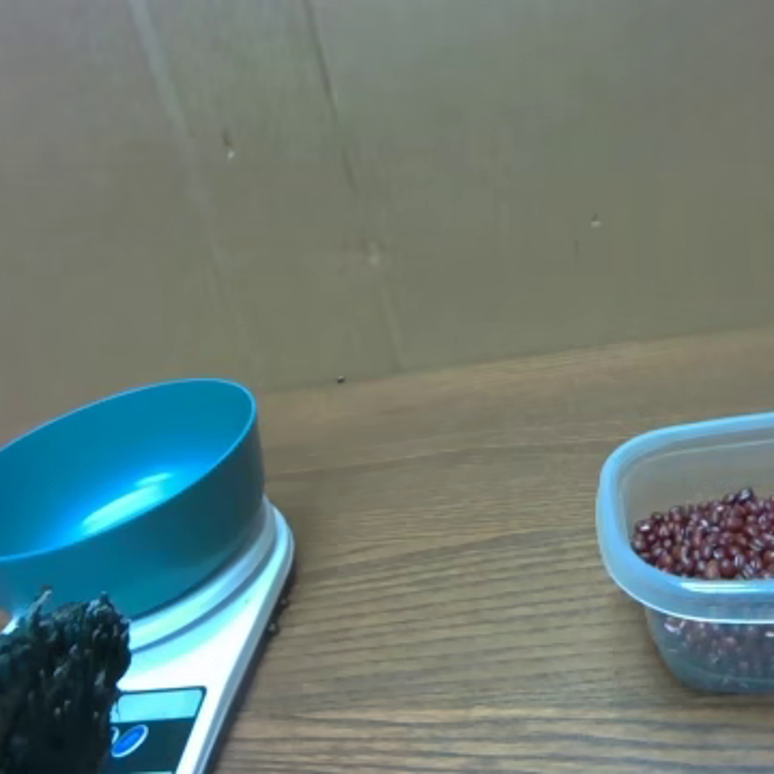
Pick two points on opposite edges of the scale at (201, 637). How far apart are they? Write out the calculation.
True size ≈ 5.9 cm
Opposite edges: (144, 616), (253, 667)
Size in pixels = sqrt((253 - 144)^2 + (667 - 616)^2) = 120 px
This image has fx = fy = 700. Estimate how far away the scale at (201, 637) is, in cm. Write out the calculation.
Depth = focal length * true size / size in pixels = 700 * 5.9 / 120 = 34.4 cm
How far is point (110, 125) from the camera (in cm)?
58.5
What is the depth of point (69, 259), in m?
0.64
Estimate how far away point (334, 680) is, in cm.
33.4
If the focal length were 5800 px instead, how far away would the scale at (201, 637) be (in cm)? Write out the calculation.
Depth = focal length * true size / size in pixels = 5800 * 5.9 / 120 = 285.2 cm
